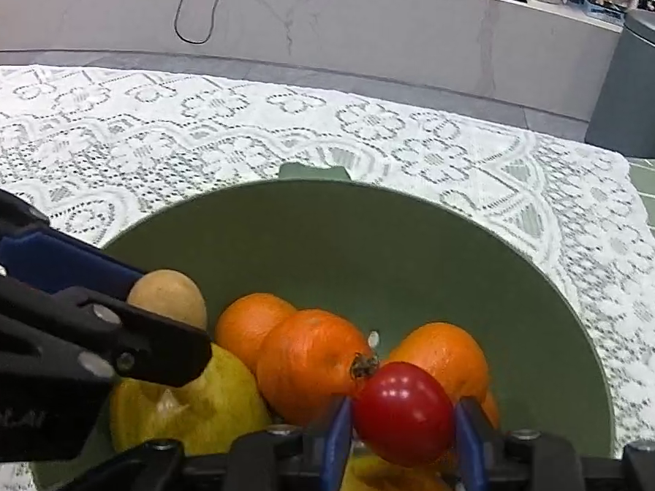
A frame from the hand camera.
Operator: What width must the gripper clear to close on the red fruit seen at (x=403, y=411)? Answer in a sentence.
Robot: I'd say 2.9 cm.
